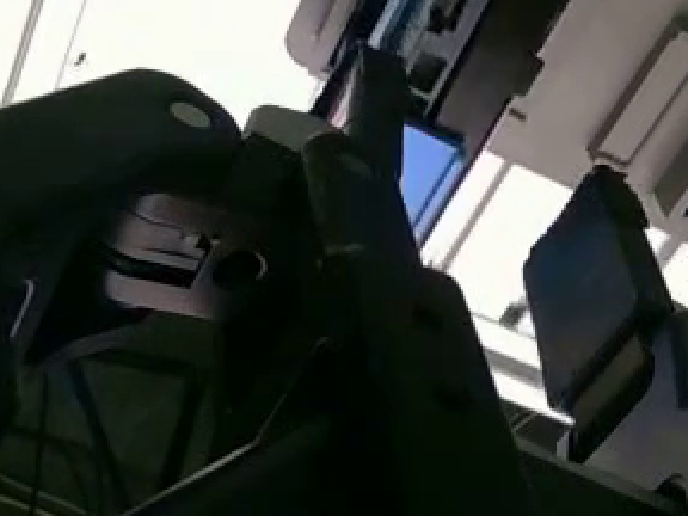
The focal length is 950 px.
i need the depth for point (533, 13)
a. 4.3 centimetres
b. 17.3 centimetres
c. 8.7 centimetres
b
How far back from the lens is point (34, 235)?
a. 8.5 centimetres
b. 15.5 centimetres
a
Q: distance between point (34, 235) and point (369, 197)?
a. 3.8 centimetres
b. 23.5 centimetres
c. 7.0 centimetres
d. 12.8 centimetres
a
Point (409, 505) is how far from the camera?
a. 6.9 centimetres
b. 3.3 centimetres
a
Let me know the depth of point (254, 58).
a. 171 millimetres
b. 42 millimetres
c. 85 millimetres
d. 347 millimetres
d
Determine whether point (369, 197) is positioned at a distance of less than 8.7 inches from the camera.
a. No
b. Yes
b
